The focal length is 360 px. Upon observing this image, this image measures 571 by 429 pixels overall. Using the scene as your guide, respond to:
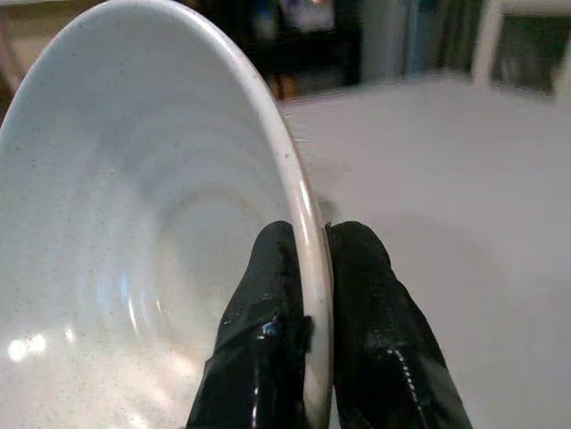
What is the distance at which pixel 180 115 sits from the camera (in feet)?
0.41

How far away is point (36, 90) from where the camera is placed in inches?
5.15

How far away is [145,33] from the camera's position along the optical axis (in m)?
0.10

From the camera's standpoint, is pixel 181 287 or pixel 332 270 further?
pixel 181 287

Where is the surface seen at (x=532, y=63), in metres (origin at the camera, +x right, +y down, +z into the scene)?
(0.693, -0.410, 1.011)

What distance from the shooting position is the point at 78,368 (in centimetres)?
14.6

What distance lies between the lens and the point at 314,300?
6.3cm

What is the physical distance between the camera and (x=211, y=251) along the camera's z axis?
13.3 cm

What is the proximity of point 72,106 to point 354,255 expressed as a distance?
0.12 meters

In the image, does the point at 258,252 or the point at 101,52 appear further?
the point at 101,52

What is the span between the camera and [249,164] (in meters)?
0.11

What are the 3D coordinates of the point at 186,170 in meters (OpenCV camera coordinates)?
(-0.037, -0.015, 0.136)

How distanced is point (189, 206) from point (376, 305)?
0.315ft

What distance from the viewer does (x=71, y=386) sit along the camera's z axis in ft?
0.47

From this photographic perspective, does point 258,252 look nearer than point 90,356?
Yes

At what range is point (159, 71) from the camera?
4.44 inches

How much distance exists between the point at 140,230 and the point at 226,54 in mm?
100

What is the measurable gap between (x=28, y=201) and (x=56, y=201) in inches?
0.40

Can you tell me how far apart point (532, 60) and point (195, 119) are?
1206mm

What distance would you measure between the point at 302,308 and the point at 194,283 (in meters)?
0.09

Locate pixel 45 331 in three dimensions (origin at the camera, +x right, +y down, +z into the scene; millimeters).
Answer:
(-100, 50, 150)
